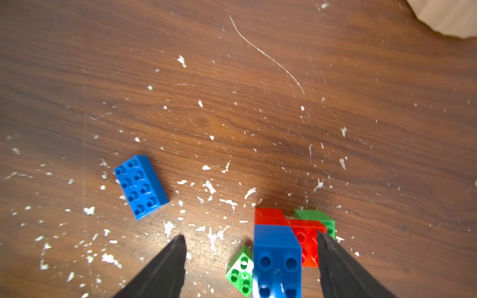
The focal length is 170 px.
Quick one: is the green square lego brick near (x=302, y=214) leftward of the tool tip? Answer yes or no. no
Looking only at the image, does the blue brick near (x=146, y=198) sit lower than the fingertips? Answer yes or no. No.
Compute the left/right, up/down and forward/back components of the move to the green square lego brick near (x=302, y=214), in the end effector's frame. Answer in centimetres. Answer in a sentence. The gripper should go 6.0 centimetres right, 5.4 centimetres down and 7.4 centimetres forward.
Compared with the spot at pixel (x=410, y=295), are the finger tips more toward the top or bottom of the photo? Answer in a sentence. The finger tips are closer to the top edge than the spot at pixel (x=410, y=295).
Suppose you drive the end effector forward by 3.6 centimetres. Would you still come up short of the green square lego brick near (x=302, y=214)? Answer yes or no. yes
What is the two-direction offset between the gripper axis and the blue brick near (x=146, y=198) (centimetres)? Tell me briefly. The gripper should go 11.6 centimetres left and 4.3 centimetres down.
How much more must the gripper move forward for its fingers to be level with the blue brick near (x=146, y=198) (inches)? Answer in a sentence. In the gripper's forward direction, the gap from the tips to the blue brick near (x=146, y=198) measures 3.3 inches.
